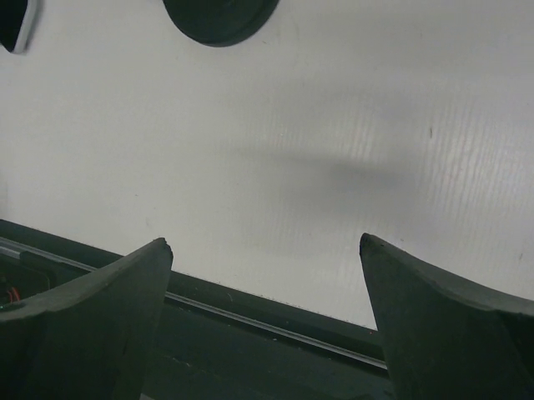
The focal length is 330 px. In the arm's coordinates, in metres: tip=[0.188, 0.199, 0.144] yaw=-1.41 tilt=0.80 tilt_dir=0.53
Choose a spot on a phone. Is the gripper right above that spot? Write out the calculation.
Phone: at (17, 28)
Spot straight below the gripper: (322, 202)
Error right in the picture: about -0.327 m
Error up in the picture: about 0.174 m
Picture right, in the arm's axes = (cos(yaw), sin(yaw)) = (cos(-1.41), sin(-1.41)) = (0.160, -0.987)
Picture up, in the arm's axes = (-sin(yaw), cos(yaw)) = (0.987, 0.160)
Move = error right * picture right + error up * picture up = -0.327 * (0.160, -0.987) + 0.174 * (0.987, 0.160) = (0.119, 0.351) m
Goal = tip + move = (0.188, 0.199) + (0.119, 0.351) = (0.307, 0.550) m
Length of the move = sqrt(0.119^2 + 0.351^2) = 0.371 m
Lined up (within 0.02 m)? 0.371 >= 0.02, so no
